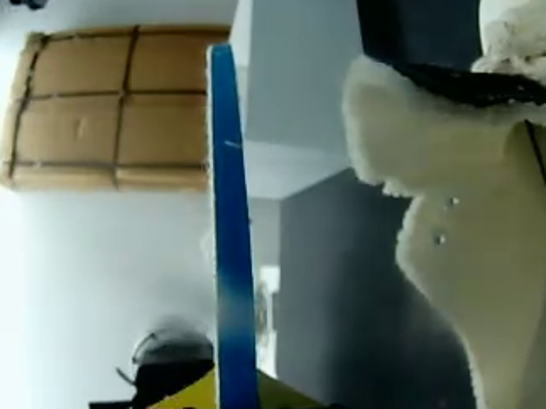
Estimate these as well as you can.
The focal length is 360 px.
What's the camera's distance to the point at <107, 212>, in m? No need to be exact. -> 1.5 m.
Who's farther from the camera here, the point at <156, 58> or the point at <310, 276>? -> The point at <156, 58>.
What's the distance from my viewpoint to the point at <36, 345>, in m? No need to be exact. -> 1.3 m.
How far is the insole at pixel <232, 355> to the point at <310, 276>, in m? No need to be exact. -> 0.5 m.
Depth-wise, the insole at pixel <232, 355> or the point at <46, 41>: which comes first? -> The insole at pixel <232, 355>.
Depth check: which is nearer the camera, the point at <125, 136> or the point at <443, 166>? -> The point at <443, 166>.
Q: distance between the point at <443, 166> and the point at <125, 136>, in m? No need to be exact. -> 1.5 m.
